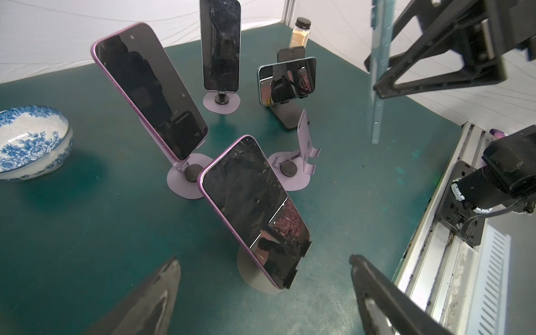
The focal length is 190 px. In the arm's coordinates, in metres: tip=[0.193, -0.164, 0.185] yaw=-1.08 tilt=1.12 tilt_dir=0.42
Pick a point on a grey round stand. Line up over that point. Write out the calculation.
Grey round stand: at (254, 275)
Where the gripper would land: (241, 296)
Error right in the picture ~ 0.016 m
Error up in the picture ~ 0.022 m
Picture right, in the arm's axes = (cos(yaw), sin(yaw)) = (cos(-1.08), sin(-1.08)) = (0.471, -0.882)
Picture up, in the arm's axes = (-sin(yaw), cos(yaw)) = (0.882, 0.471)
Move = error right * picture right + error up * picture up = 0.016 * (0.471, -0.882) + 0.022 * (0.882, 0.471) = (0.027, -0.004) m
Target = tip + move = (0.193, -0.164) + (0.027, -0.004) = (0.220, -0.168) m
Length of the move = sqrt(0.027**2 + (-0.004)**2) = 0.027 m
Lined up already (within 0.02 m)? 0.027 >= 0.02, so no
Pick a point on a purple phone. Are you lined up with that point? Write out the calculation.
Purple phone: at (254, 208)
Where the gripper would land: (241, 296)
Error right in the picture ~ 0.002 m
Error up in the picture ~ 0.059 m
Picture right, in the arm's axes = (cos(yaw), sin(yaw)) = (cos(-1.08), sin(-1.08)) = (0.471, -0.882)
Picture up, in the arm's axes = (-sin(yaw), cos(yaw)) = (0.882, 0.471)
Move = error right * picture right + error up * picture up = 0.002 * (0.471, -0.882) + 0.059 * (0.882, 0.471) = (0.053, 0.026) m
Target = tip + move = (0.193, -0.164) + (0.053, 0.026) = (0.246, -0.138) m
Length of the move = sqrt(0.053**2 + 0.026**2) = 0.059 m
Lined up (within 0.02 m)? 0.059 >= 0.02, so no
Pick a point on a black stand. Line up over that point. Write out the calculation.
Black stand: at (288, 114)
Where the gripper would land: (241, 296)
Error right in the picture ~ 0.087 m
Error up in the picture ~ 0.331 m
Picture right, in the arm's axes = (cos(yaw), sin(yaw)) = (cos(-1.08), sin(-1.08)) = (0.471, -0.882)
Picture up, in the arm's axes = (-sin(yaw), cos(yaw)) = (0.882, 0.471)
Move = error right * picture right + error up * picture up = 0.087 * (0.471, -0.882) + 0.331 * (0.882, 0.471) = (0.333, 0.079) m
Target = tip + move = (0.193, -0.164) + (0.333, 0.079) = (0.526, -0.085) m
Length of the move = sqrt(0.333**2 + 0.079**2) = 0.342 m
Lined up already (within 0.02 m)? 0.342 >= 0.02, so no
